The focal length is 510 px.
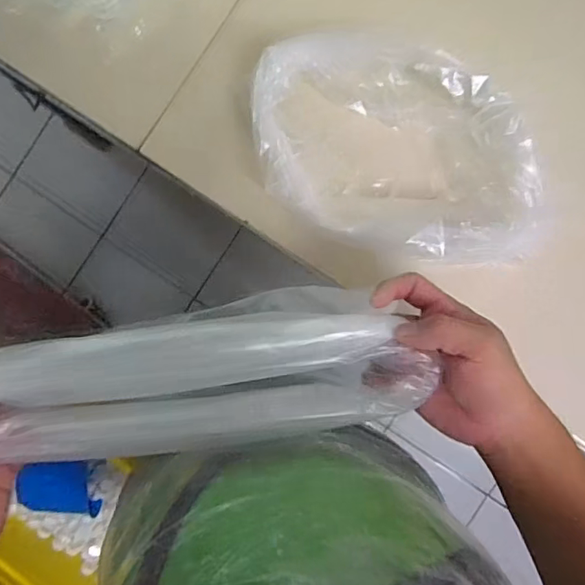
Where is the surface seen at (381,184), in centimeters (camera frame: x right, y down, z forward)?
(9.5, -11.6, 54.6)

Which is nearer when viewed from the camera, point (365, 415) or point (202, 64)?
point (365, 415)

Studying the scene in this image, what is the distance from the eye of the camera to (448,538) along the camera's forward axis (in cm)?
32.6

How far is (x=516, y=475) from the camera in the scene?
0.366m

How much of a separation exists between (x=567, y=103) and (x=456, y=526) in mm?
742

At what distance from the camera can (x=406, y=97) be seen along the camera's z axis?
488mm

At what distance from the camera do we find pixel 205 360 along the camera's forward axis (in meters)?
0.361

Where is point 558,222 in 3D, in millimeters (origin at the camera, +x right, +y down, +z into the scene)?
(476, -126, 911)

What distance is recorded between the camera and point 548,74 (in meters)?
0.807

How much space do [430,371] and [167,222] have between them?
107.1cm

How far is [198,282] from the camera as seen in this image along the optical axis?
4.379 ft

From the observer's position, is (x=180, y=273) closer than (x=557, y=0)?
No

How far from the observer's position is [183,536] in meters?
0.314

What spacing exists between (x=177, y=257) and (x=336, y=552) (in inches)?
44.48

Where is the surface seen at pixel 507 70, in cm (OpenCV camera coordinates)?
(34.8, -36.0, 82.7)

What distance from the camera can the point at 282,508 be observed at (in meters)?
0.315

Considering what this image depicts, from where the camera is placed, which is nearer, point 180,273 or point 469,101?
point 469,101

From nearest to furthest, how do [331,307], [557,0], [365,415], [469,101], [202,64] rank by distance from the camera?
[365,415], [331,307], [469,101], [202,64], [557,0]

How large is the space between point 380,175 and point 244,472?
1.113ft

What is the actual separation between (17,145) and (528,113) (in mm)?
1210

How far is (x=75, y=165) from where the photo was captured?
1328 millimetres

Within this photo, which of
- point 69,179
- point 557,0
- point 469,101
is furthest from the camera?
point 69,179

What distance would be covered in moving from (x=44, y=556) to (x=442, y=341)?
936 mm
